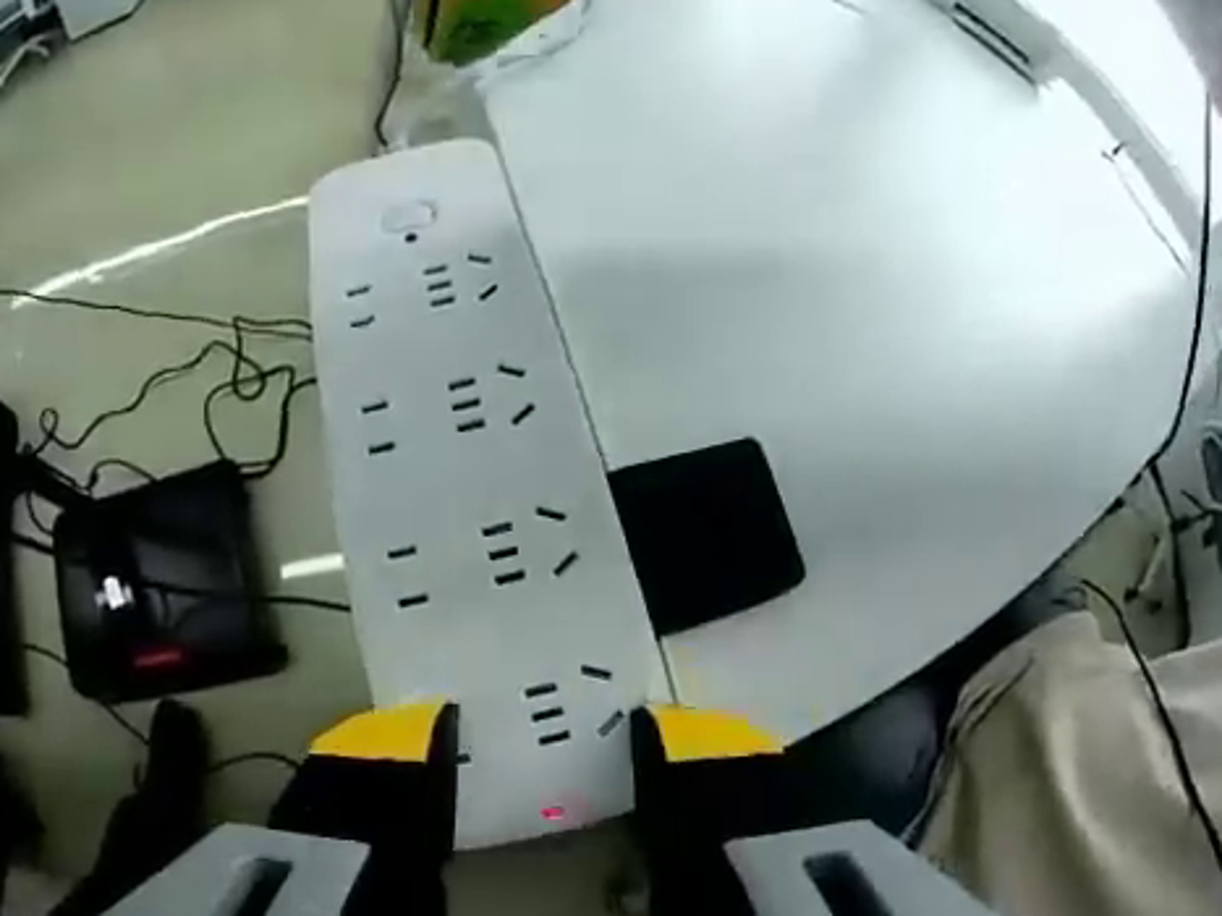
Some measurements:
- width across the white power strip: 3 inches
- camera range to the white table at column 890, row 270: 8 inches
